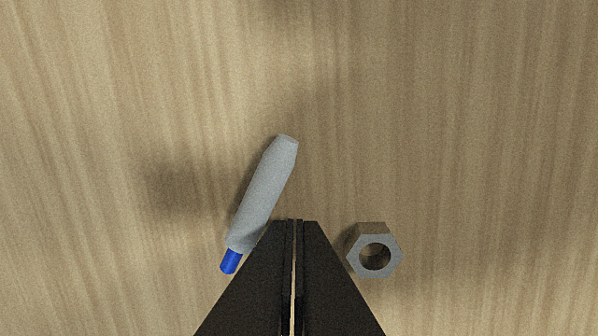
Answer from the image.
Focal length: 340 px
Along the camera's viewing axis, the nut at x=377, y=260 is 11 centimeters out.
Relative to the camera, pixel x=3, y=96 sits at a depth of 10 centimeters.
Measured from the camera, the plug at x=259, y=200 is 10 centimeters away.
